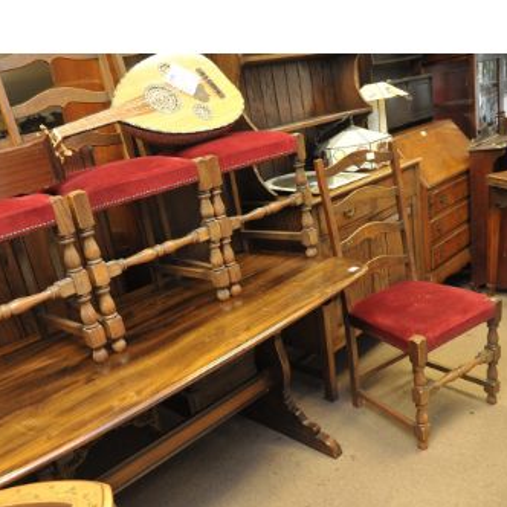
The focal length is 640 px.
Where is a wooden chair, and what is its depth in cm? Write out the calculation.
Location: (406, 300)
Opposite edges: (342, 159), (428, 440)
Size in pixels = √((428 − 342)² + (440 − 159)²) = 294 px
Physical size ≈ 104.0 cm
Distance from the camera = focal length × physical size / size in pixels = 640 × 104.0 / 294 = 226.4 cm
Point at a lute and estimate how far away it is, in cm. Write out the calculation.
Location: (165, 103)
Opposite edges: (49, 130), (237, 89)
Size in pixels = √((237 − 49)² + (130 − 89)²) = 192 px
Physical size ≈ 63.5 cm
Distance from the camera = focal length × physical size / size in pixels = 640 × 63.5 / 192 = 211.7 cm
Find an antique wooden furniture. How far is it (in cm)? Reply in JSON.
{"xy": [127, 384], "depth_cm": 165.5}
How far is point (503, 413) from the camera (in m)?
2.356
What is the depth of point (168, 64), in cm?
211.7
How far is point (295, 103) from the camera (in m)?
2.943
